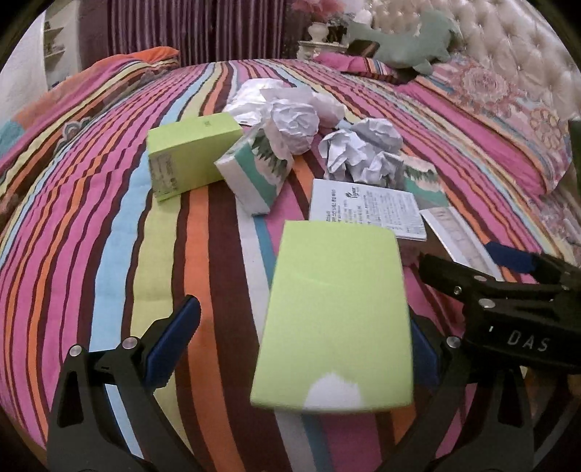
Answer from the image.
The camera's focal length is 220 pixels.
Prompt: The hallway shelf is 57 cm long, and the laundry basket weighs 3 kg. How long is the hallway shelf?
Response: The hallway shelf is 57 cm long.

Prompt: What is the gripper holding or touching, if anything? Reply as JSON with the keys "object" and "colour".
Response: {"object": "rounded rectangular block", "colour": "pale green"}

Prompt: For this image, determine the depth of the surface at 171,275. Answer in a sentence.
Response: That's 130 mm.

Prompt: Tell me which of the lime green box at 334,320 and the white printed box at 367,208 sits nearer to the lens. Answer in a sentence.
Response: It looks like the lime green box is nearer.

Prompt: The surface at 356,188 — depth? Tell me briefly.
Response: About 150 mm.

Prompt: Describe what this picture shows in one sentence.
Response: A black gripper is around a pale green block above a bed with a colourful striped cover, where several small boxes and crumpled wrappers are lying.

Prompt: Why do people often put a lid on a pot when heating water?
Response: A lid keeps the heat in, so the water boils sooner.

